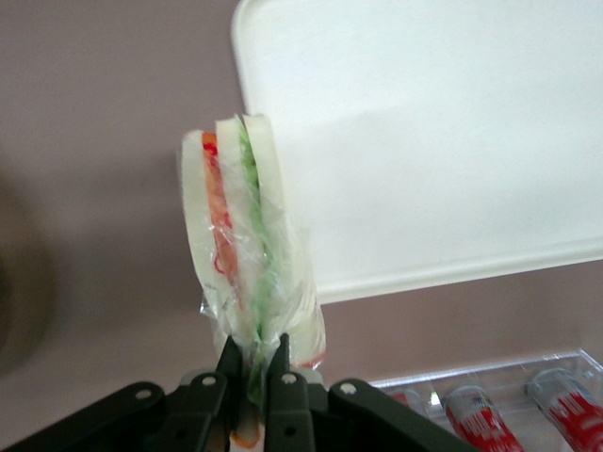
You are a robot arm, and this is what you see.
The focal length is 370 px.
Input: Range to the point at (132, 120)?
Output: About 29.4 cm
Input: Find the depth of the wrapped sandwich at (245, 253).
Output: About 14.3 cm
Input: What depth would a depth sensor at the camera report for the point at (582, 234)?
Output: About 35.2 cm
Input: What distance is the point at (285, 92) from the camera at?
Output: About 29.2 cm
